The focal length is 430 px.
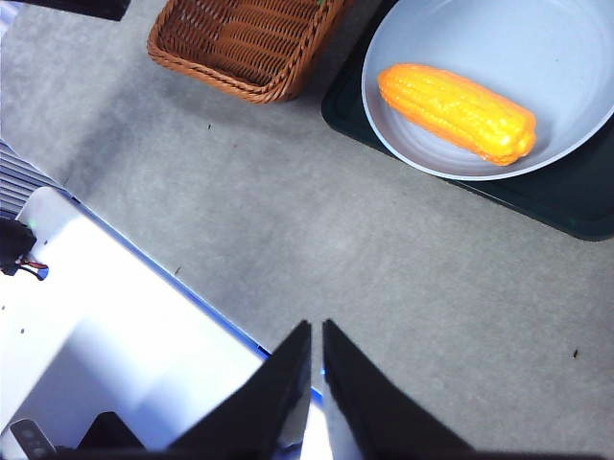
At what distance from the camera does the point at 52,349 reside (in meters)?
0.459

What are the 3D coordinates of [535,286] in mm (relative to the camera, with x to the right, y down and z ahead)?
(156, 41, 307)

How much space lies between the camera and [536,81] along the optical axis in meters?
0.337

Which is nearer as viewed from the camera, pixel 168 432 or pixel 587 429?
pixel 587 429

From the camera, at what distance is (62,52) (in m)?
0.622

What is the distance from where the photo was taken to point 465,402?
305 mm

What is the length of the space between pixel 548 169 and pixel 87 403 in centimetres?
45.8

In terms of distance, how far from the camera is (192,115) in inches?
19.13

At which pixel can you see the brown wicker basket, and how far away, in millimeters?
(245, 43), 466 millimeters

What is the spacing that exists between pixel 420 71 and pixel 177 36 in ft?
0.893

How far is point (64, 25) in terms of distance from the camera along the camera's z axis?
2.095ft

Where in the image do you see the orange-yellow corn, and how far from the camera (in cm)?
(460, 112), 31.5 cm

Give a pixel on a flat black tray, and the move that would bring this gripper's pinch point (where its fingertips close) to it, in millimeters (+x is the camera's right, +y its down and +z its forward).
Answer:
[566, 205], offset (178, -46, 185)

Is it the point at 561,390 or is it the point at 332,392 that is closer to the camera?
the point at 332,392

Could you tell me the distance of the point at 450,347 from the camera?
1.044 feet

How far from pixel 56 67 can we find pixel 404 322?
60.2 cm

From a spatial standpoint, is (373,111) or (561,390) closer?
(561,390)

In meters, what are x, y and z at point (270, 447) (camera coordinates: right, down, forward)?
(-0.007, 0.033, 0.066)

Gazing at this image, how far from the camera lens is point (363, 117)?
39.6cm

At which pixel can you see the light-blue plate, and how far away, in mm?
(537, 49), 343 mm

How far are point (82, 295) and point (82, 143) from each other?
0.667ft
